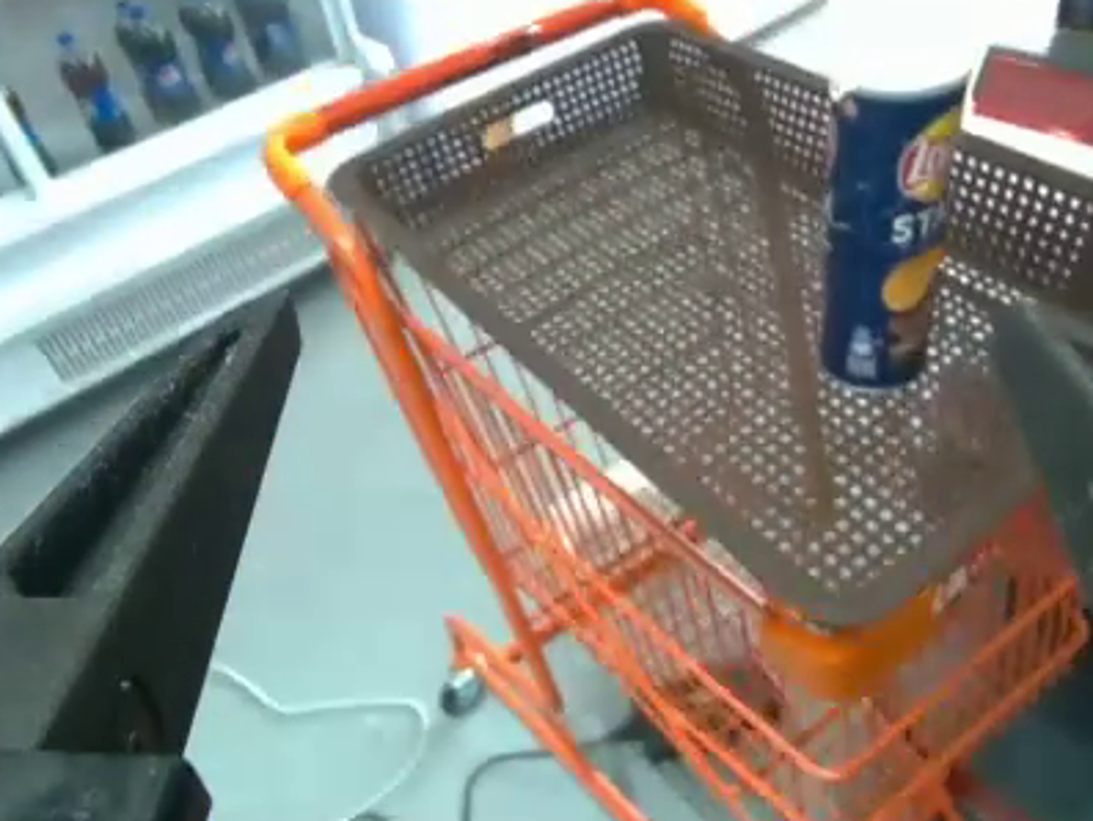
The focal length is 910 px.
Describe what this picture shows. A gripper's two dark jaws frame an orange shopping cart with a brown perforated basket on top, near a dark blue Lay's chip canister and a shelf of bottled drinks.
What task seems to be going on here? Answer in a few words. Handling groceries at a shopping cart
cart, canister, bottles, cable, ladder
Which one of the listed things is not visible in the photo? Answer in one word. Ladder
Ignore everything else; how wide is the can at [896, 230]? I need it in m. No need to be exact. 0.06m.
